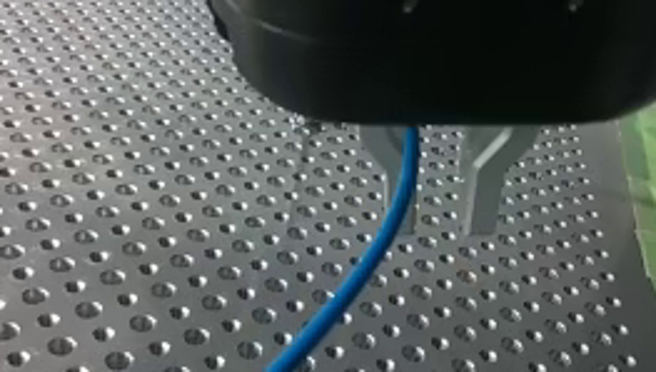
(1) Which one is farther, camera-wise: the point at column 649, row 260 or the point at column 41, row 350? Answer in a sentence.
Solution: The point at column 649, row 260 sits farther back.
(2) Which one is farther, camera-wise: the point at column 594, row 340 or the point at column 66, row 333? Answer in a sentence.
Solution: The point at column 594, row 340 sits farther back.
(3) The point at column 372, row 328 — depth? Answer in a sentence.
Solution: I'd say 29.9 centimetres.
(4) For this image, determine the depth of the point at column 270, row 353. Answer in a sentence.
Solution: Its depth is about 27.8 centimetres.
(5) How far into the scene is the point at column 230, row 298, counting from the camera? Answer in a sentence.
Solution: It's roughly 29.9 centimetres from the lens.
